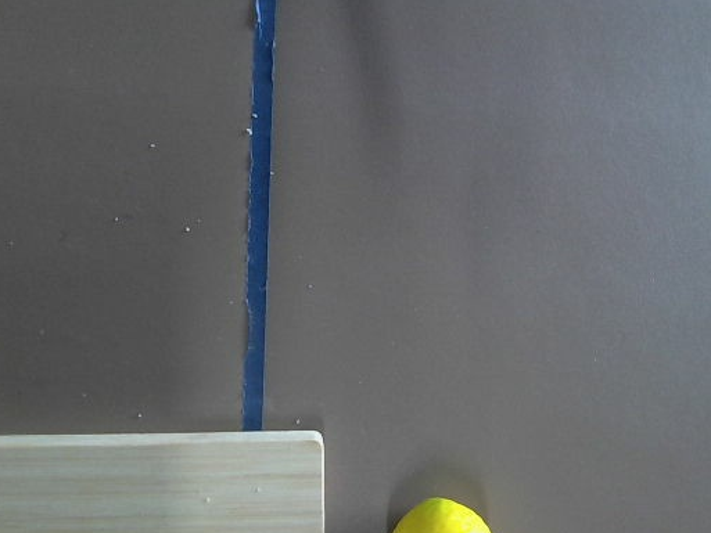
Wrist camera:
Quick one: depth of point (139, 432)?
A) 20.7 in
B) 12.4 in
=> B
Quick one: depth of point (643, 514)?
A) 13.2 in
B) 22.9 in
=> A
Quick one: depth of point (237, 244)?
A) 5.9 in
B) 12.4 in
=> B
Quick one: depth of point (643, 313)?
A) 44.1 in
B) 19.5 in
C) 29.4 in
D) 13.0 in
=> D
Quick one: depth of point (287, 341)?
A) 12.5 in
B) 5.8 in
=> A
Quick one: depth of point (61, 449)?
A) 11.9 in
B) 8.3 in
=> A
